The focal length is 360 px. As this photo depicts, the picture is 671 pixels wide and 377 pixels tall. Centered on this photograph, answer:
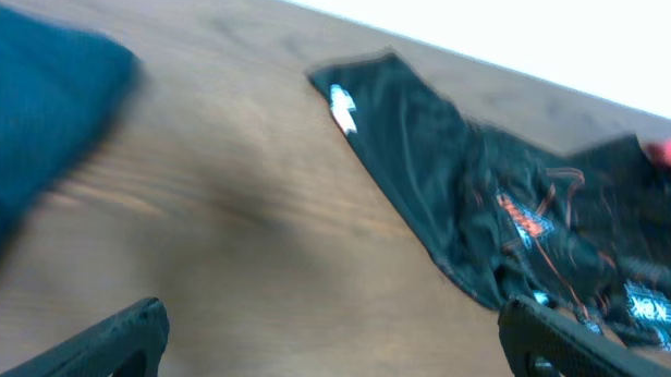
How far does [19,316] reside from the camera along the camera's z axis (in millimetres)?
219

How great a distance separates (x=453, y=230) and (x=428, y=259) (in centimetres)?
4.6

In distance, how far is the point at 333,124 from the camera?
0.396 meters

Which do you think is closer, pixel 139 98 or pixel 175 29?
pixel 139 98

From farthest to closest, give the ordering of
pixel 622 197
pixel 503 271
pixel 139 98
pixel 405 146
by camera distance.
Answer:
pixel 622 197 → pixel 405 146 → pixel 503 271 → pixel 139 98

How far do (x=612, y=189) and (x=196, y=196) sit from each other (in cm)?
58.7

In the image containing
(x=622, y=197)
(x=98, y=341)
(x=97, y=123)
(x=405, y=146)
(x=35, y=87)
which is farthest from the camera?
(x=622, y=197)

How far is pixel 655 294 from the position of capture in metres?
0.440

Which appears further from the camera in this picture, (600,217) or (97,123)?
(600,217)

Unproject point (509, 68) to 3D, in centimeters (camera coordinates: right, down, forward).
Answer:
(29.8, -20.7, 60.5)

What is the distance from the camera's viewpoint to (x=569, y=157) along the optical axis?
53.3 centimetres

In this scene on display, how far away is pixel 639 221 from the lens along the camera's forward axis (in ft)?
1.689

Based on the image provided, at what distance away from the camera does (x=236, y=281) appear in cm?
27.6

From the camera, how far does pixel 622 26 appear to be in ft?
1.771

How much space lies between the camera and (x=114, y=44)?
0.840 ft

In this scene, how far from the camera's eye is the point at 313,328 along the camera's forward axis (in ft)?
0.915

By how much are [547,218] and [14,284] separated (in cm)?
51.6

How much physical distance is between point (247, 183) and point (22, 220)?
16.2cm

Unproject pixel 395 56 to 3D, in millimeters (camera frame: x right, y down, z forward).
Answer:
(85, -186, 497)

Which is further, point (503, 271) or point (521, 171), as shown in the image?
point (521, 171)

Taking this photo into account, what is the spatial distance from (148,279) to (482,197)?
338 millimetres

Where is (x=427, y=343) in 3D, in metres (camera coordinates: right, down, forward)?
(0.080, 0.135, 0.306)

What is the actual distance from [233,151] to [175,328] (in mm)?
160
